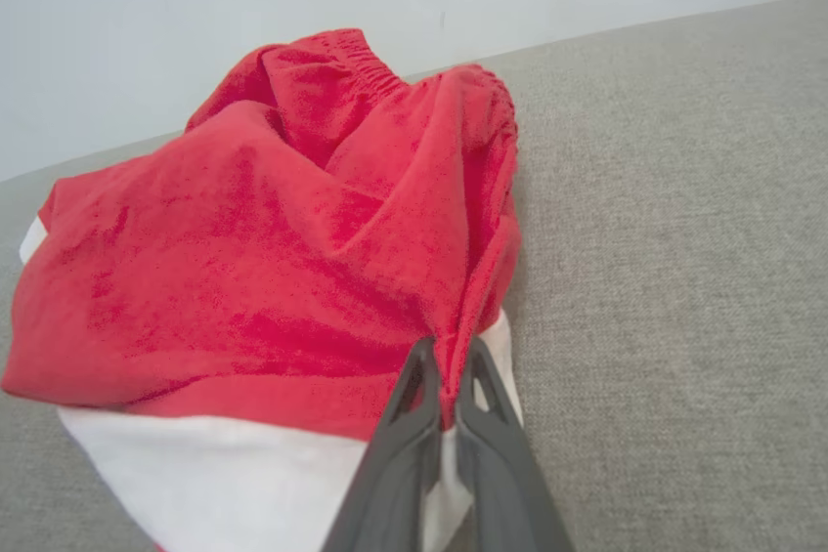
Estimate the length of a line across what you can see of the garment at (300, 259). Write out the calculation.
Physical span: about 17.1 cm
Edges: (101, 473), (480, 68)
Apparent span = sqrt((480 - 101)^2 + (473 - 68)^2) = 555 px
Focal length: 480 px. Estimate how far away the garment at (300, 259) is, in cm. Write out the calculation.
Distance = focal length * physical span / apparent span = 480 * 17.1 / 555 = 14.8 cm
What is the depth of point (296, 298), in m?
0.132
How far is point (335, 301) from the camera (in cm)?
13.1
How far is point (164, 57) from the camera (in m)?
0.545
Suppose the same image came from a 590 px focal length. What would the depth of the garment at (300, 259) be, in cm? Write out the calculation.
Distance = focal length * physical span / apparent span = 590 * 17.1 / 555 = 18.2 cm
